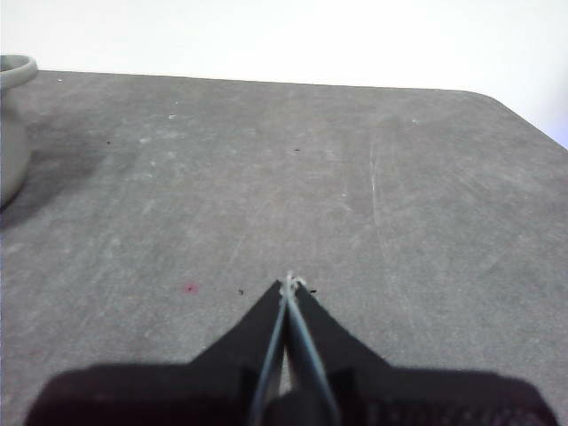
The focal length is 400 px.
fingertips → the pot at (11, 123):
33.0 centimeters
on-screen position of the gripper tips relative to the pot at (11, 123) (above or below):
below
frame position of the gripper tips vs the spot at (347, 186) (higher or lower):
lower
